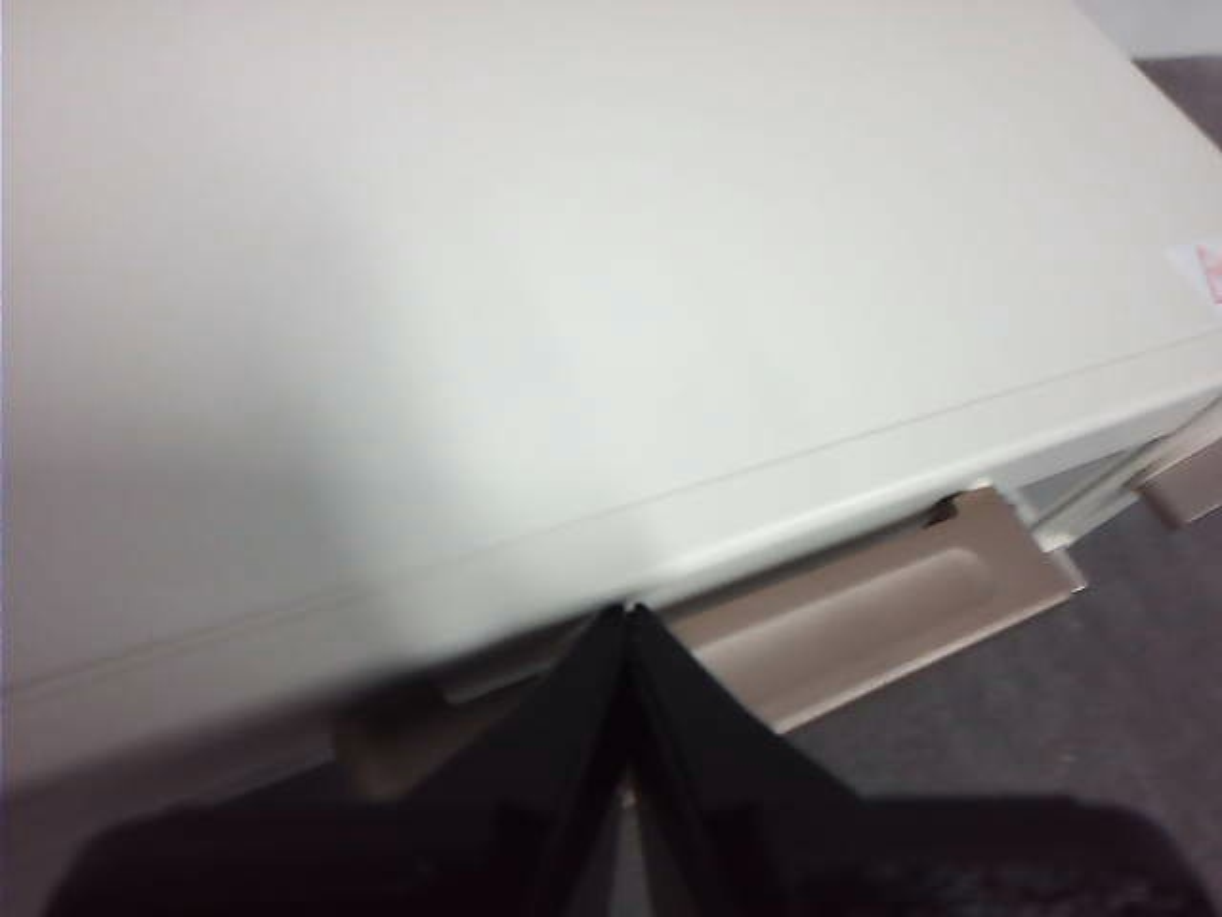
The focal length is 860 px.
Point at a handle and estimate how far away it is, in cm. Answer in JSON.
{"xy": [862, 621], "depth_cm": 15.4}
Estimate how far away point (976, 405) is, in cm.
17.1
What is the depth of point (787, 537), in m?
0.146
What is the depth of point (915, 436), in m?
0.163
